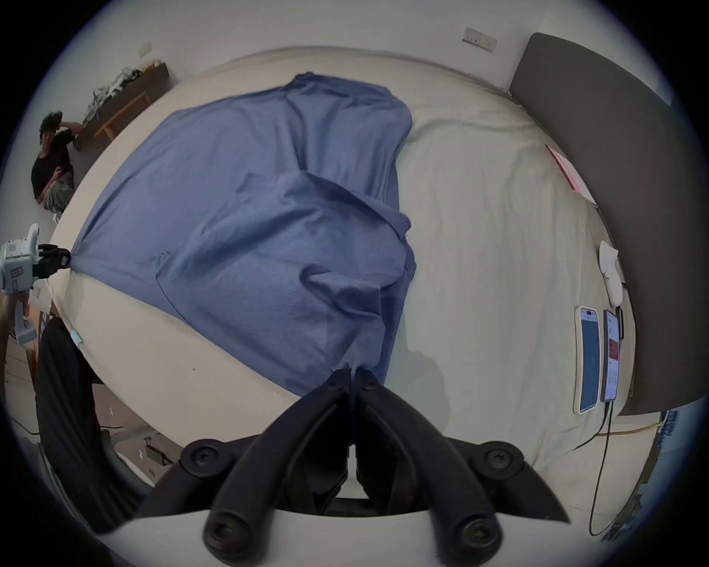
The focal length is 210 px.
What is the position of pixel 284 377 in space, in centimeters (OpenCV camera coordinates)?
(-5.7, 7.6, 15.3)

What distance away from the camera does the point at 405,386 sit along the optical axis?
0.16 m

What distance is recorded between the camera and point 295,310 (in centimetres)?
15.5

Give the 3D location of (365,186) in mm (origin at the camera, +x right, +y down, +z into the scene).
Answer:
(12, -105, 212)

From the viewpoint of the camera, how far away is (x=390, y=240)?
188 millimetres

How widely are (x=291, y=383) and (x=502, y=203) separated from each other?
1.082 ft

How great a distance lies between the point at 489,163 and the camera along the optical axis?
26.4cm

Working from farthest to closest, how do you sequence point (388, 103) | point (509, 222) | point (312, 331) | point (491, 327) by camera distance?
1. point (388, 103)
2. point (509, 222)
3. point (491, 327)
4. point (312, 331)

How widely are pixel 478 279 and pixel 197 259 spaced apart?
11.01 inches

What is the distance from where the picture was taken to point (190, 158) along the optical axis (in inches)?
9.05

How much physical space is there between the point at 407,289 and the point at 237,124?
38.0 centimetres

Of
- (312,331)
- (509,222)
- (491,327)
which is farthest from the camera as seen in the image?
(509,222)

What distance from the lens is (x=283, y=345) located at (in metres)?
0.15

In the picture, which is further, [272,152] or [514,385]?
[272,152]

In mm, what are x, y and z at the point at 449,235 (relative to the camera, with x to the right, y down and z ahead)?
(101, -52, 205)

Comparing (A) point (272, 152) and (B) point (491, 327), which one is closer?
(B) point (491, 327)

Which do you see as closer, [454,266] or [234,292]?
[234,292]

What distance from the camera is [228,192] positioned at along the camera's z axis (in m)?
0.20

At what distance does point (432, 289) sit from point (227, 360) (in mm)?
201

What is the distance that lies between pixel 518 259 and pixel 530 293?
0.143 feet

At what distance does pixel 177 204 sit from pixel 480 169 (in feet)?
1.45

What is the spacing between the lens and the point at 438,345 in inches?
6.77

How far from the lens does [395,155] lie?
0.24m
